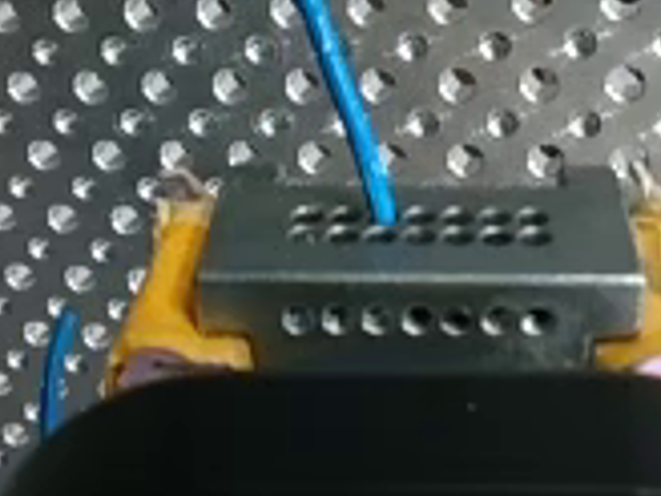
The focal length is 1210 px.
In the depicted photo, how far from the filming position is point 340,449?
0.083 metres

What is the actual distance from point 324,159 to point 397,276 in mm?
197

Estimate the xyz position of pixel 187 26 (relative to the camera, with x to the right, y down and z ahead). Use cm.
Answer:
(-3.5, -5.5, 30.1)

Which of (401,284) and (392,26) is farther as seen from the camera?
(392,26)

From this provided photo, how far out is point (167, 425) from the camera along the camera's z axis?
0.086 meters

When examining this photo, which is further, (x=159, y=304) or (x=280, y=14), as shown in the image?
(x=280, y=14)

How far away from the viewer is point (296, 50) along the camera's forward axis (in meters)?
0.293

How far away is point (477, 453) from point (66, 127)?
26.5cm

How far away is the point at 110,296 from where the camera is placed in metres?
0.353

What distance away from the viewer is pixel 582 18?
265mm

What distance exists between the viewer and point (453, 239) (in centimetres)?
11.9

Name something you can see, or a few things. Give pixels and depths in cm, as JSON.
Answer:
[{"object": "grey connector", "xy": [413, 248], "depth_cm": 11.8}]

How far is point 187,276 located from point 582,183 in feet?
0.139

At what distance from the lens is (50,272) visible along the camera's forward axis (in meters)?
0.356

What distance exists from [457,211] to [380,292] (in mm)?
14

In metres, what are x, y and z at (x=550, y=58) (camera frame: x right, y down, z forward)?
(0.050, -0.043, 0.272)

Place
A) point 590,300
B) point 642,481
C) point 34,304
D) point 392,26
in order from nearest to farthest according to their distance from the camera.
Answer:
point 642,481 → point 590,300 → point 392,26 → point 34,304

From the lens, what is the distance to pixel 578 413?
85 millimetres
